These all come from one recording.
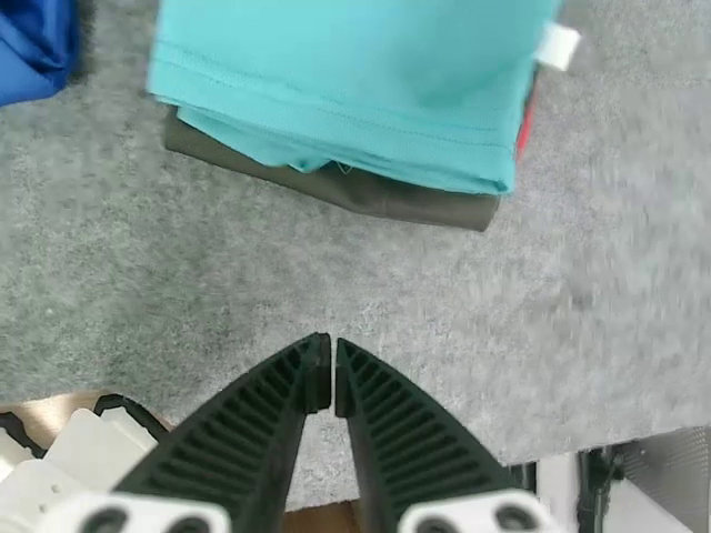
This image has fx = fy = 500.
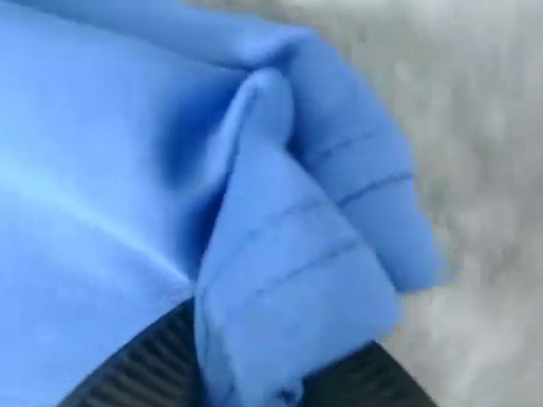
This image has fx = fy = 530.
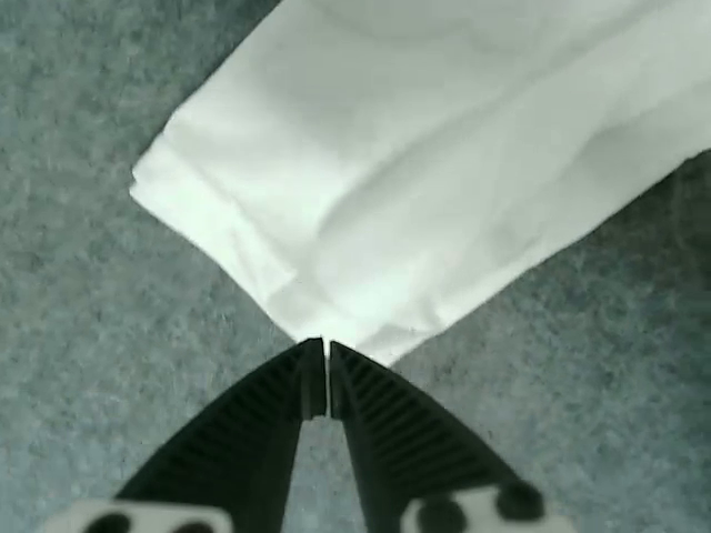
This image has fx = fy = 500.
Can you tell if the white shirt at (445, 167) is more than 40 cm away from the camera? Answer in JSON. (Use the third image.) {"result": false}
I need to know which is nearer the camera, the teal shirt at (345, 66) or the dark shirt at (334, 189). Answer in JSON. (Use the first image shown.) {"result": "teal shirt"}
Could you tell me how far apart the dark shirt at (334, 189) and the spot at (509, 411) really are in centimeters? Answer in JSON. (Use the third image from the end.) {"result_cm": 17.8}
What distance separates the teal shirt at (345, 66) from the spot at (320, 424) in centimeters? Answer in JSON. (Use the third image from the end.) {"result_cm": 18.8}
